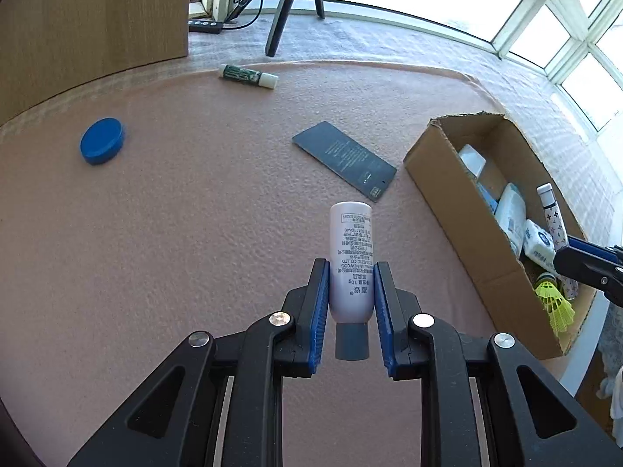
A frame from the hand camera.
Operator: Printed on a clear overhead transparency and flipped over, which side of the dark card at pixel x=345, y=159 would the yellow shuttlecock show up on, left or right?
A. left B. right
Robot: A
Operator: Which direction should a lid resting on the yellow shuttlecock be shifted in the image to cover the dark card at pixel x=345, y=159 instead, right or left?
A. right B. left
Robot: B
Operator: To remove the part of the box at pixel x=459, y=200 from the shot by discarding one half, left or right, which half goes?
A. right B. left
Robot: A
